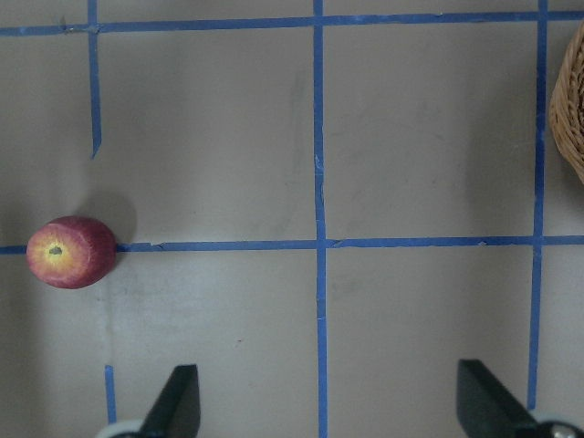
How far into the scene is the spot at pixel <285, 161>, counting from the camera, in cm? 46.0 centimeters.
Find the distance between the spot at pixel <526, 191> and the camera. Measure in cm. 45.6 centimeters.
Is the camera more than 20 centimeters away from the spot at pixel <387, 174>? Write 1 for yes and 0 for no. 1
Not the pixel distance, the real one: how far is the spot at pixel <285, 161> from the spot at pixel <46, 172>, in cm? 26.5 centimeters.
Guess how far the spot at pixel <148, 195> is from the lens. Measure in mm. 468 millimeters.
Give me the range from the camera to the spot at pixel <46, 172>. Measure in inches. 18.4 inches.
